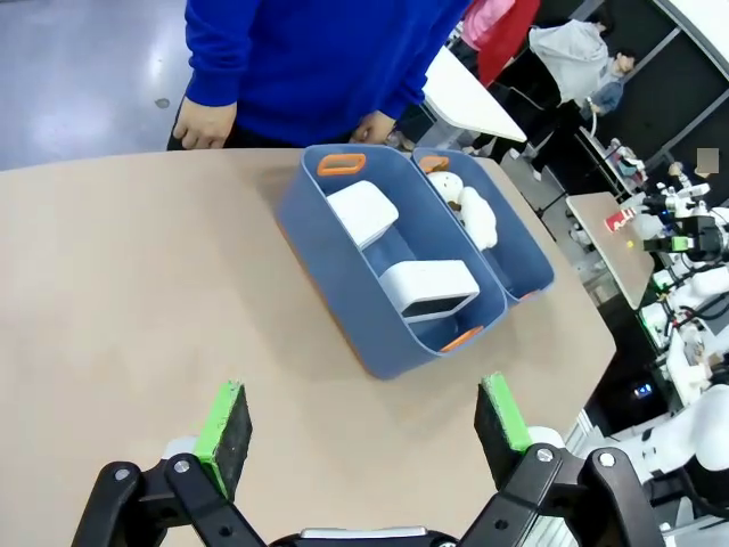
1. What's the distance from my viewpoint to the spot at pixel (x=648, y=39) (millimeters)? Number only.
3475
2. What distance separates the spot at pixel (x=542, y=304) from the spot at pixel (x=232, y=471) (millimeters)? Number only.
771
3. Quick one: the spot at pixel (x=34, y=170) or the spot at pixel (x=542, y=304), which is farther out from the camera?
spot at pixel (x=542, y=304)
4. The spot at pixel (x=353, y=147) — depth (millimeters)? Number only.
517
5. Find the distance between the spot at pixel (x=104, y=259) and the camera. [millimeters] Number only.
346
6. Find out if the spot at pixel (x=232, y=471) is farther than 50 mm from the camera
yes
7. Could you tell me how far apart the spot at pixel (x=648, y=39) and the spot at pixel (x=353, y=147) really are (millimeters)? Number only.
5263
